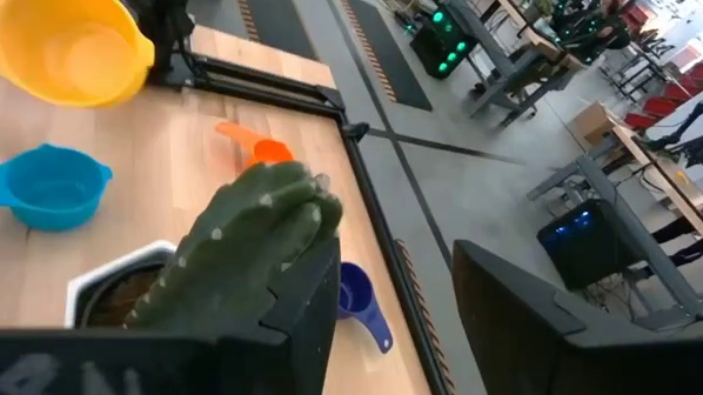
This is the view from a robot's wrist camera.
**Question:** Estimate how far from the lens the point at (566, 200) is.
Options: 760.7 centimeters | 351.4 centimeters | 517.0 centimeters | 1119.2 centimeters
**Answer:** 351.4 centimeters

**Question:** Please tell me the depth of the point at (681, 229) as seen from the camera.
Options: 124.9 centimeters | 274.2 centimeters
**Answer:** 274.2 centimeters

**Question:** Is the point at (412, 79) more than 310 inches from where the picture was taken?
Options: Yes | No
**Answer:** No

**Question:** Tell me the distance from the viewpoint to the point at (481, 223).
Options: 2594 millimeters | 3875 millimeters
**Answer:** 2594 millimeters

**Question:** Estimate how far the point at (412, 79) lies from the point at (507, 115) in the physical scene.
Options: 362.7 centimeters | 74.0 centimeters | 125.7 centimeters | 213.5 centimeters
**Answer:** 125.7 centimeters

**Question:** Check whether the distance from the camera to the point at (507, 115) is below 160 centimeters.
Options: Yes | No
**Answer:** No

